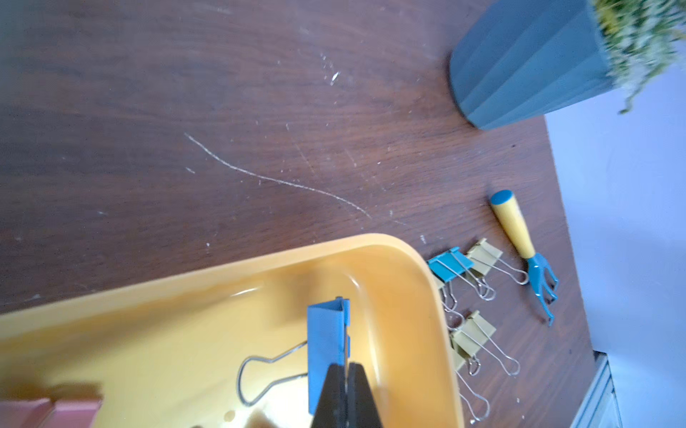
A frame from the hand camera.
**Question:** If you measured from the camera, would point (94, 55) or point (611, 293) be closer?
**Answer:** point (94, 55)

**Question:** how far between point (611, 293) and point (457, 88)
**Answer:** about 488 millimeters

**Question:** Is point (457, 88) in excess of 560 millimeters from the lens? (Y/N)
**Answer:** N

